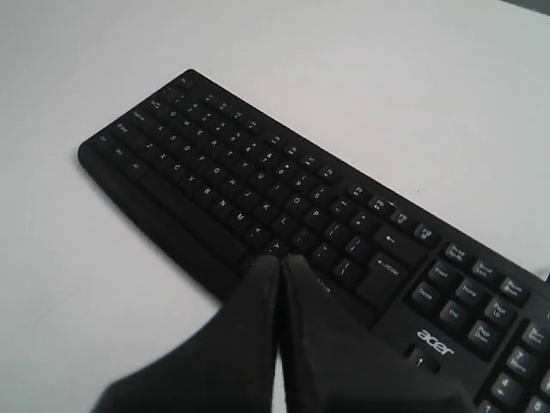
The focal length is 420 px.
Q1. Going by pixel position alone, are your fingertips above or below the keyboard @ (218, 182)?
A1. below

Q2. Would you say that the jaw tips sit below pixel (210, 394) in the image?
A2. no

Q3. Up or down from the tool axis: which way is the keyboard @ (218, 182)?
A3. down

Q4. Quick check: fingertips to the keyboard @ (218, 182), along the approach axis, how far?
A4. 220 millimetres

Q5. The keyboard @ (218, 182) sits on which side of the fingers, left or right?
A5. left

